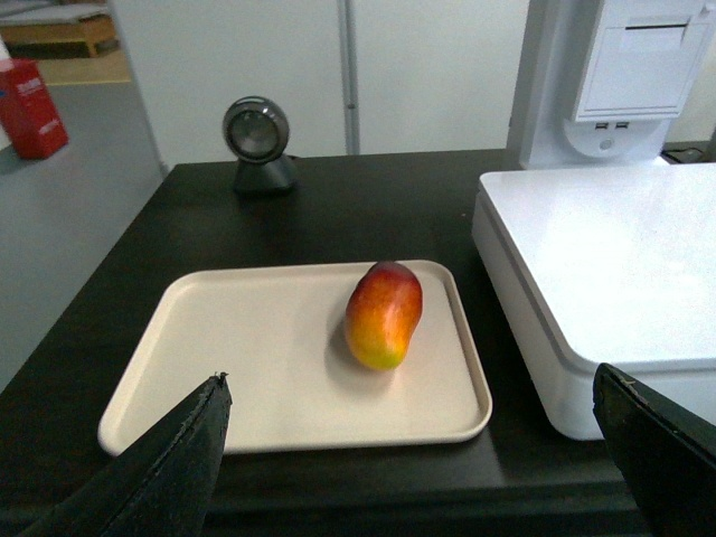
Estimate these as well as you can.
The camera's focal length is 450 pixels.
Q1. Is the mango within a radius of 40 cm around the gripper fingertips? Reply YES or NO.
A1. YES

